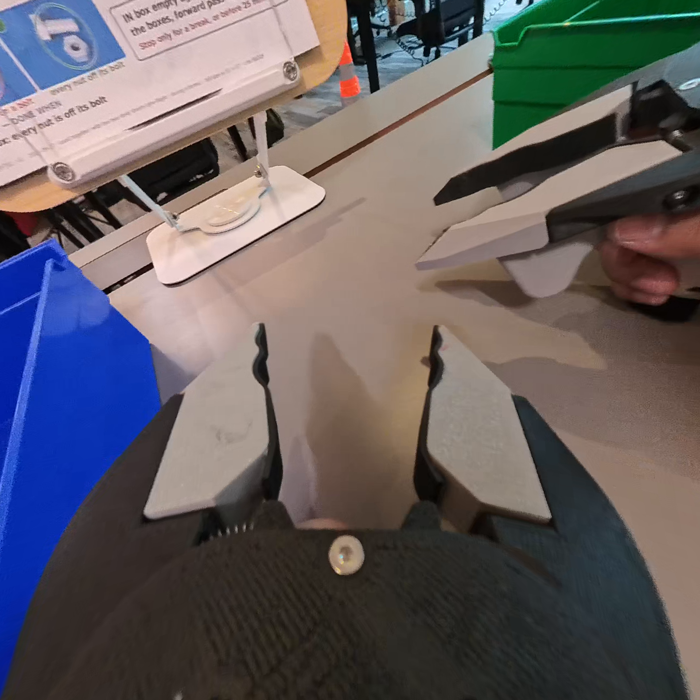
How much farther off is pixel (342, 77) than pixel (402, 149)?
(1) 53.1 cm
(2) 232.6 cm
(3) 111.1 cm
3

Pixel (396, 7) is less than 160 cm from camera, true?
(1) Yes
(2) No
2

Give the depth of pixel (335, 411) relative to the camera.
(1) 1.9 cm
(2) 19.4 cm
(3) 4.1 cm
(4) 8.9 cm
2

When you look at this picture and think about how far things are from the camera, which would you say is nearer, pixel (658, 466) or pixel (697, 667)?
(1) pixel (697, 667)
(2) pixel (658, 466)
1

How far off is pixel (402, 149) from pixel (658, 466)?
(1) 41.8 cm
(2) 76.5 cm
1

